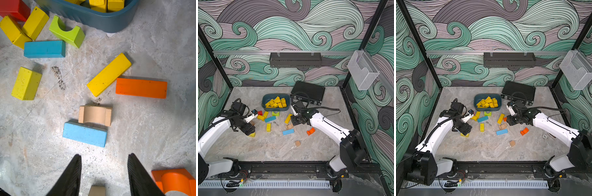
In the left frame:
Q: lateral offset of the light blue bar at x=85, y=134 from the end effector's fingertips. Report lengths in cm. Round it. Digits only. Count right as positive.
-3
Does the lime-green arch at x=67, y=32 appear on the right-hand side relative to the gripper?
no
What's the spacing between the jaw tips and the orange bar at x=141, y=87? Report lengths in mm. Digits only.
146
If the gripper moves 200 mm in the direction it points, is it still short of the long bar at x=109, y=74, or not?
no
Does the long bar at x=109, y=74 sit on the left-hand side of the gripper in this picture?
no
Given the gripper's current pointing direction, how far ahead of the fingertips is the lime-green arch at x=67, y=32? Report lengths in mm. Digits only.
179
